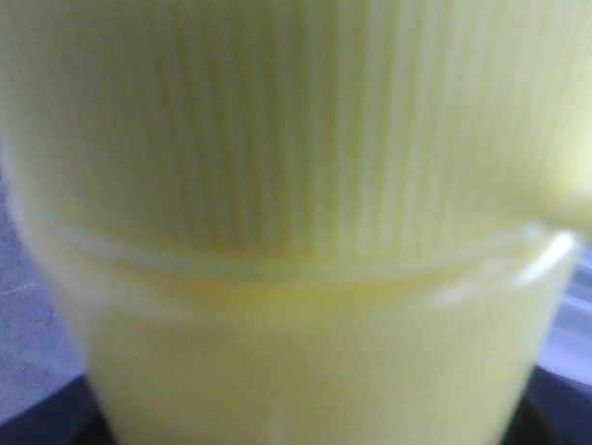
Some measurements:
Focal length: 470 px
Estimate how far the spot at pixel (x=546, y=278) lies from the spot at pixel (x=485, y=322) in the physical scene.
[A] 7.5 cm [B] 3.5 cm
A
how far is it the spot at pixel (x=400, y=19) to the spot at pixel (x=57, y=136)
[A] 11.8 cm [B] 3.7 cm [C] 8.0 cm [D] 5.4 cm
A
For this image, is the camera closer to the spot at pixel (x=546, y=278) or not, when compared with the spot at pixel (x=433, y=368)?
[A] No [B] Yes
A
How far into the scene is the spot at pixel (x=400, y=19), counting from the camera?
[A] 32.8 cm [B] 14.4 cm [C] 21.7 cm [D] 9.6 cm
D
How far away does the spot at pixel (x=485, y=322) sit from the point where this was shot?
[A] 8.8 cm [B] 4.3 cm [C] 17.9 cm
C
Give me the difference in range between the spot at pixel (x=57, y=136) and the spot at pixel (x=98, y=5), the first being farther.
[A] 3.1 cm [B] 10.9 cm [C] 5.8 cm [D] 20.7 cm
A
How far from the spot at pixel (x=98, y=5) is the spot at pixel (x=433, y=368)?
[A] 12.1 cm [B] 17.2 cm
A
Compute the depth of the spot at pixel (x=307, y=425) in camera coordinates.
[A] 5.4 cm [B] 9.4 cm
B
